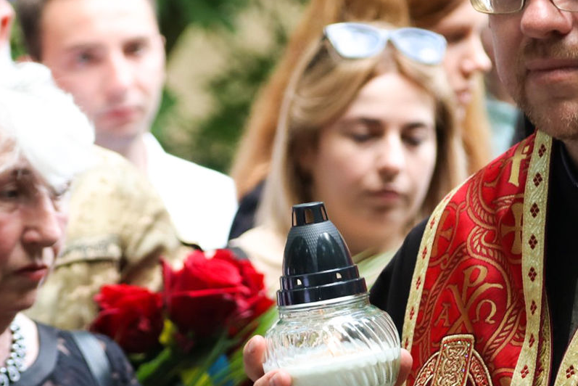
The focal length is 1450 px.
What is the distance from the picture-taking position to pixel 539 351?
2.60 meters

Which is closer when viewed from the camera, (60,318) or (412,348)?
(412,348)

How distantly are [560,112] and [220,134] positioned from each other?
23.3ft

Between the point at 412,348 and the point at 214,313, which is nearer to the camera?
the point at 412,348

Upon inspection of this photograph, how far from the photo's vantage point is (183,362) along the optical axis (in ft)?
12.6

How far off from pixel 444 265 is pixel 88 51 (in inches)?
96.8

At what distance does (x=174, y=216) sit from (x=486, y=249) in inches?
89.4

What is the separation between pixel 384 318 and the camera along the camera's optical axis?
7.88 ft

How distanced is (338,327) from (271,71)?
7536mm

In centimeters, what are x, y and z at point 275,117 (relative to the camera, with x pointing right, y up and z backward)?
(-5, 26, -510)

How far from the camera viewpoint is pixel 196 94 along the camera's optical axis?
14.9 m

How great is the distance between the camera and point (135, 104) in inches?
194

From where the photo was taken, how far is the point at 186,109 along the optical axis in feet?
40.7

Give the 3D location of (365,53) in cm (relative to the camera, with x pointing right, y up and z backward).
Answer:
(24, 43, -448)

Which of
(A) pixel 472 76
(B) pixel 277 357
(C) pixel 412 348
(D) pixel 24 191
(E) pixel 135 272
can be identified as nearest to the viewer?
(B) pixel 277 357

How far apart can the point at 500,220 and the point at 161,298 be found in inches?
48.9

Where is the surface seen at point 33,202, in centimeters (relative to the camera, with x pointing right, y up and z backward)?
(-59, -2, -340)

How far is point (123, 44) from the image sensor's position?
16.5ft

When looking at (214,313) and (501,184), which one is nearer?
(501,184)

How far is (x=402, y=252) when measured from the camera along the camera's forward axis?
3.06 metres

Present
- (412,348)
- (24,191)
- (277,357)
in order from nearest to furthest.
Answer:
(277,357) < (412,348) < (24,191)

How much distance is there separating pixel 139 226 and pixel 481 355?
1.66m

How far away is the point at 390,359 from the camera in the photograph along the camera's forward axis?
2365 millimetres
